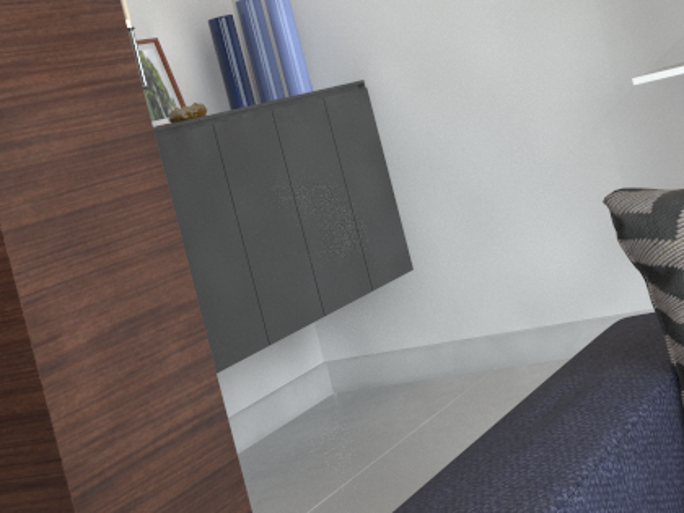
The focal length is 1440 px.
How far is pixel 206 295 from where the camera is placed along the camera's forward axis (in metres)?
3.36

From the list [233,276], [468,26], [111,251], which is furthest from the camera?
[468,26]

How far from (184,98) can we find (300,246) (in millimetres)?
652

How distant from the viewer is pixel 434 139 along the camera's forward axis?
4.19 meters

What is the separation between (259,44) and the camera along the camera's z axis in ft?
13.6

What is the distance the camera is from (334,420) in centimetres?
413

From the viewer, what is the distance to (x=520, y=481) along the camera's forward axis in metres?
1.26

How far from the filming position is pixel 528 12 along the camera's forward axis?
13.0ft

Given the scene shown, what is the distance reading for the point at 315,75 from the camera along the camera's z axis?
4.33 metres

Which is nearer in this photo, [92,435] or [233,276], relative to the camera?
[92,435]

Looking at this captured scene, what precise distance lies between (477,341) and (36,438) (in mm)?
1742

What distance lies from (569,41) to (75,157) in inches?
61.7

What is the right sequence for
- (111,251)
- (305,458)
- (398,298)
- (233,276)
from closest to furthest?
(111,251) < (233,276) < (305,458) < (398,298)

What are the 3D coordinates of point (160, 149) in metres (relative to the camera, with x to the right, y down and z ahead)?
(-0.42, -0.25, 3.30)

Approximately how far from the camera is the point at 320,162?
3911 millimetres

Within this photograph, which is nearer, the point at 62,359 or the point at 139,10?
the point at 62,359

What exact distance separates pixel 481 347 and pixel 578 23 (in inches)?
39.3

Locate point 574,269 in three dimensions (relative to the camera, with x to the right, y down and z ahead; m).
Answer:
(0.66, 0.04, 4.07)

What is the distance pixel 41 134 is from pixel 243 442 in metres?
1.43

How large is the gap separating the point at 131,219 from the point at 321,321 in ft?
4.85

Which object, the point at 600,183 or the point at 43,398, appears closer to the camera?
the point at 43,398

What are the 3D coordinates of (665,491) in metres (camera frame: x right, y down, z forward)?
(0.32, 0.23, 1.43)

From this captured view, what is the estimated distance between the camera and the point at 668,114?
3.85 m
